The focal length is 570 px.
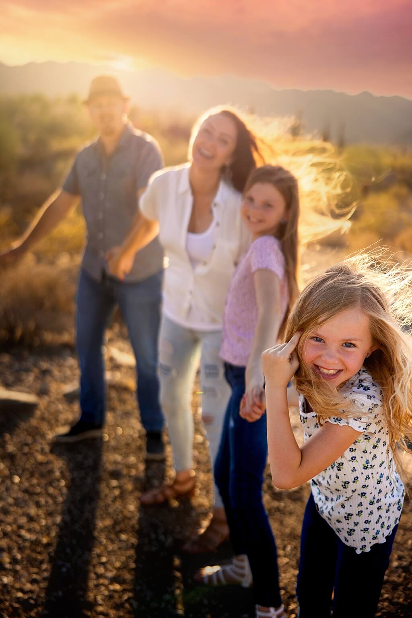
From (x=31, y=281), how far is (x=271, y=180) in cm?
411

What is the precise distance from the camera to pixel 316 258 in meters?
8.22

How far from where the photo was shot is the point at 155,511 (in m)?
2.71

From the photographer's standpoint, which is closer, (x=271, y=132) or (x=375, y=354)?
(x=375, y=354)

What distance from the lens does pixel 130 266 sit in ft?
9.30

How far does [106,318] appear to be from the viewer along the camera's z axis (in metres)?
3.16

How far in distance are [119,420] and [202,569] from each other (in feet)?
4.84

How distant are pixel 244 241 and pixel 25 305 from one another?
361 cm

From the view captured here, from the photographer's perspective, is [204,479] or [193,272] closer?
[193,272]

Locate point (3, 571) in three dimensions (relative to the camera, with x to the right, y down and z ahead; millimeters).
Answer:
(-803, 1044, 2248)

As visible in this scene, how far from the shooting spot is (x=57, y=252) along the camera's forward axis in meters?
7.73

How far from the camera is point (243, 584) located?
2.21 meters

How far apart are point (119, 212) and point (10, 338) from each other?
226cm

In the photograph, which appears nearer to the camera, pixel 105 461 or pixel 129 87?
pixel 105 461

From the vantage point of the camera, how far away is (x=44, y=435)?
332 centimetres

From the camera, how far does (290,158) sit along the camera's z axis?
2219 mm

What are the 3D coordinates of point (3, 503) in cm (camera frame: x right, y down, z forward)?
(-96, 92, 268)

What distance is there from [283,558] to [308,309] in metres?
1.47

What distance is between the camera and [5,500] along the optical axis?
2.70 meters

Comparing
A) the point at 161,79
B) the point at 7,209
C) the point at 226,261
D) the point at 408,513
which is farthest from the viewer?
the point at 161,79

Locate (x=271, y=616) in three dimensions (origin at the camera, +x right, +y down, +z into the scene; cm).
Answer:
(22, 102, 189)

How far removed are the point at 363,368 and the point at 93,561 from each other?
59.9 inches

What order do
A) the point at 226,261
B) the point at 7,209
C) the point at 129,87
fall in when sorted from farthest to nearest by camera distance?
the point at 7,209
the point at 129,87
the point at 226,261
